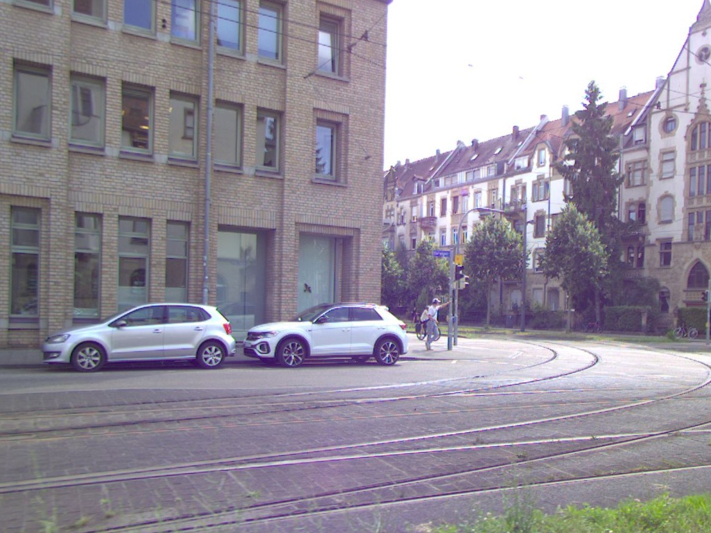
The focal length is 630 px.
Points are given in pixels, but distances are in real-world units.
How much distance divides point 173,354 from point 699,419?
10438 mm

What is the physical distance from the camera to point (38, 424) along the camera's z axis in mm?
7319

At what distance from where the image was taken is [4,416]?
25.8 feet

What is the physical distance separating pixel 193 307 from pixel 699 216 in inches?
1776

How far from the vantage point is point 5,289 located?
56.2 ft

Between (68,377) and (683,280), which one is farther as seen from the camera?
(683,280)

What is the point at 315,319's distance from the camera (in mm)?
15438

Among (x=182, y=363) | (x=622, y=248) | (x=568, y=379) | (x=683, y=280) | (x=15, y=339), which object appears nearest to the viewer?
(x=568, y=379)

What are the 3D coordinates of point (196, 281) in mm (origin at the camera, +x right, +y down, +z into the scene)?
(-4527, 451, 18672)

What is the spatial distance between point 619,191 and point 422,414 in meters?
53.3

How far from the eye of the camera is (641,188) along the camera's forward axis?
176ft

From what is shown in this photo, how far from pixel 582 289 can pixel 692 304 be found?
11.0 meters

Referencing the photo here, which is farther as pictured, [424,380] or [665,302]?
[665,302]

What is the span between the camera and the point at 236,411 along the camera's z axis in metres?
8.28

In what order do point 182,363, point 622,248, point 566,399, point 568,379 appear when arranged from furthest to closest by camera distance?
point 622,248 > point 182,363 > point 568,379 > point 566,399

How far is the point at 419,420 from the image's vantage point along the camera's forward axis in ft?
25.8

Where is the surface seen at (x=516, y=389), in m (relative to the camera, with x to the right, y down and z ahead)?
(2.87, 2.10, 10.92)

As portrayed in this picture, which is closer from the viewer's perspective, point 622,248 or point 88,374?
point 88,374

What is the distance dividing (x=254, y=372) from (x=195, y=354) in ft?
7.17

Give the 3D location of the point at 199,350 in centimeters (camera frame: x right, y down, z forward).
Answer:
(-343, 179, 1424)

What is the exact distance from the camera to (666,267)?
50019 millimetres

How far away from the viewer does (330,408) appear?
871 centimetres

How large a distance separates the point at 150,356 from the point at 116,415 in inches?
239
